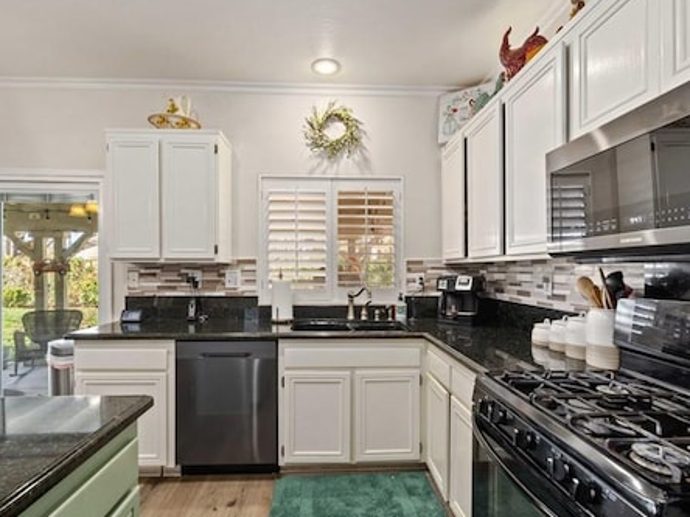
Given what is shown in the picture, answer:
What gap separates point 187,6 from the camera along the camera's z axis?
2338 millimetres

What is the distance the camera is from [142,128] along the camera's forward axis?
321cm

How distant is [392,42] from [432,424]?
2.25 meters

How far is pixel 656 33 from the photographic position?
50.5 inches

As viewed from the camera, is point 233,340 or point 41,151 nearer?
point 233,340

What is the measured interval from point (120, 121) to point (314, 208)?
155 cm

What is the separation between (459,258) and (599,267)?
996 mm

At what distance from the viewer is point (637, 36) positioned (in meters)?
1.37

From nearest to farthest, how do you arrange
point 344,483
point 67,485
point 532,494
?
point 67,485
point 532,494
point 344,483

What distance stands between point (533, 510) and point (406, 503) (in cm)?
137

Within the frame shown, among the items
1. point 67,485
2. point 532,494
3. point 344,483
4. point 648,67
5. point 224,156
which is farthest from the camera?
point 224,156

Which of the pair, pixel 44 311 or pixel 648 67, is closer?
pixel 648 67

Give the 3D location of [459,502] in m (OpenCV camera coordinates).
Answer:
(0.50, 1.08, 1.91)

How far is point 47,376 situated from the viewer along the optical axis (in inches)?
124

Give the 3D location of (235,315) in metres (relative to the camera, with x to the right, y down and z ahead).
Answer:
(-0.82, 0.43, 3.23)

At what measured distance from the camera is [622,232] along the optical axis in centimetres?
130

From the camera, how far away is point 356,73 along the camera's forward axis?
3.11 metres

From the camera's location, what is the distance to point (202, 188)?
2.88 meters

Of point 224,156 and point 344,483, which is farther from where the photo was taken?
point 224,156

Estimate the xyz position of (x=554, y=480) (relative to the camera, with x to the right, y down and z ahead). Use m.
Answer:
(0.48, 0.51, 1.00)

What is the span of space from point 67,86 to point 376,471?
11.2 feet

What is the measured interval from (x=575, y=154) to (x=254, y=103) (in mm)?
2422

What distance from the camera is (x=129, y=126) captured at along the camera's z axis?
127 inches
